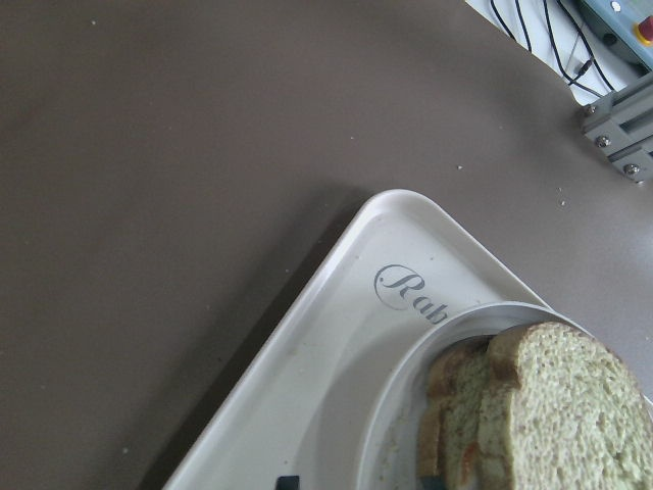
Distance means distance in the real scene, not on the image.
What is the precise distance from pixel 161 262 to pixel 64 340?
4.8cm

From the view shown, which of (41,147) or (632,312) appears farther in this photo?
(632,312)

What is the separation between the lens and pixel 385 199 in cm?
25.2

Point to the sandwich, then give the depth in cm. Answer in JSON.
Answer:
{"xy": [551, 408], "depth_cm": 21.0}

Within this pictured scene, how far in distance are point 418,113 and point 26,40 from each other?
211 millimetres

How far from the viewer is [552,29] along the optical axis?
58.2cm

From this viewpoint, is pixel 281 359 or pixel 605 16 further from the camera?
pixel 605 16

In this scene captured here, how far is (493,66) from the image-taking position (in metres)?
0.341

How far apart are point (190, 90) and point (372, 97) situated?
0.108m

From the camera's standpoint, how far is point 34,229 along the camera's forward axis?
190 millimetres

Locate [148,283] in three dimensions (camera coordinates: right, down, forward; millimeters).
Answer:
(-76, 15, 203)

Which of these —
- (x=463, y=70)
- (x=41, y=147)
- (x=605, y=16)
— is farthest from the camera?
(x=605, y=16)

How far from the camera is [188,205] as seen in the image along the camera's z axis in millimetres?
219

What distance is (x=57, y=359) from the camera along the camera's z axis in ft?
0.594

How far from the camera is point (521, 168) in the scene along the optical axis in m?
0.323

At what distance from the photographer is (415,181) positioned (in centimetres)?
28.0

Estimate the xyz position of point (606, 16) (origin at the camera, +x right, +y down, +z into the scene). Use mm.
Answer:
(346, -286, 584)

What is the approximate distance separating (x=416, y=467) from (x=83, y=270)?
17.4 centimetres
